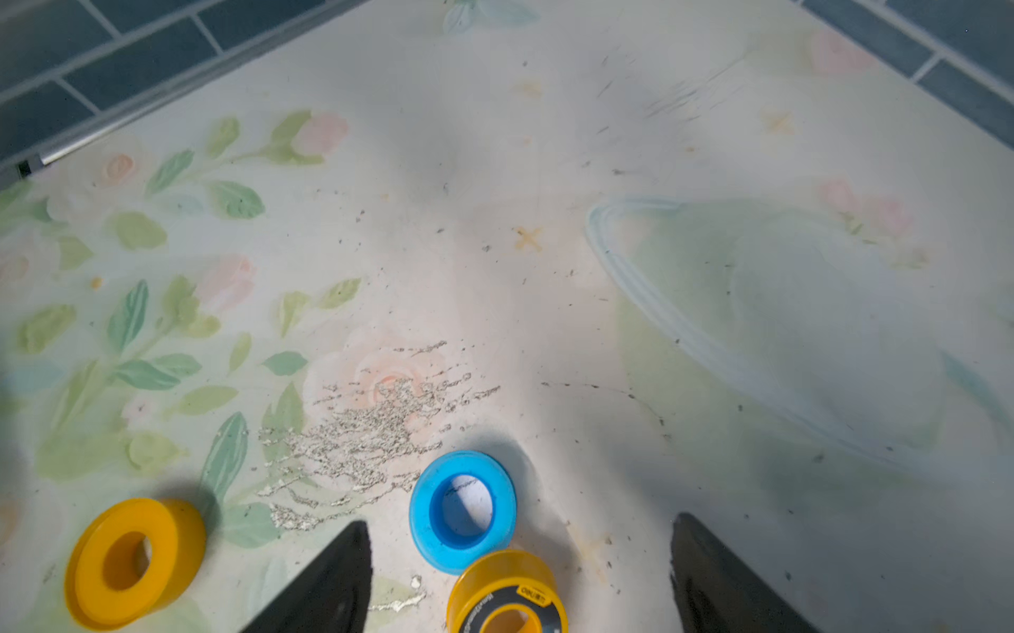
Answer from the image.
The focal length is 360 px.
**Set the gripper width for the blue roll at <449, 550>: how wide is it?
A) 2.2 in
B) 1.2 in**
A) 2.2 in

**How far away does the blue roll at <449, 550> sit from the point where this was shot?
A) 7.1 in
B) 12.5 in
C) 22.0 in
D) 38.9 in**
A) 7.1 in

